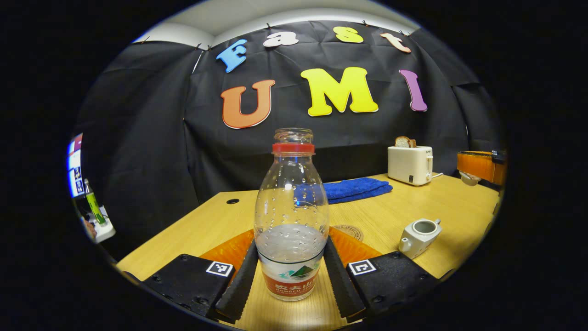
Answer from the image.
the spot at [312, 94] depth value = 23 in
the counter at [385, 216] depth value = 11 in
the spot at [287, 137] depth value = 4 in
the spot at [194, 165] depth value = 26 in
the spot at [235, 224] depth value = 13 in
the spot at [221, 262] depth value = 3 in
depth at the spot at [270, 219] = 4 in
